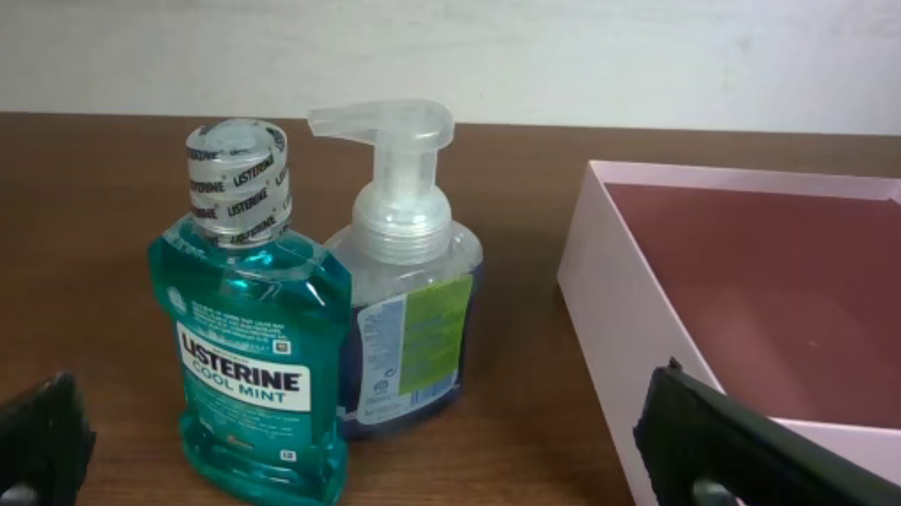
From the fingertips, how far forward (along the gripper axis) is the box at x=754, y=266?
25.2 centimeters
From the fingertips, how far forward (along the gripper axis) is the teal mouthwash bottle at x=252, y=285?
8.4 centimeters
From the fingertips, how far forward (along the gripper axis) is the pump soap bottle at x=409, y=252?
12.7 centimeters
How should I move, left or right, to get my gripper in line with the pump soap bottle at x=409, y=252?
Right
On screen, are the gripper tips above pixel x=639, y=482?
Yes
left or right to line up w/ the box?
Right
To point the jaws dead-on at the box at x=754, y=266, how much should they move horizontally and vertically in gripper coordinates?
Right 25.7 centimeters / down 13.6 centimeters
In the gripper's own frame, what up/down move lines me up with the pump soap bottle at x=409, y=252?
Down 4.8 centimeters
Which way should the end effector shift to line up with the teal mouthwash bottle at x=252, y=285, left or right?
Left
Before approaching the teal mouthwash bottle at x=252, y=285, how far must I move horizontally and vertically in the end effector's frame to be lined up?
Left 3.7 centimeters / down 3.5 centimeters
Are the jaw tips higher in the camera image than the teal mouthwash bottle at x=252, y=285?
No
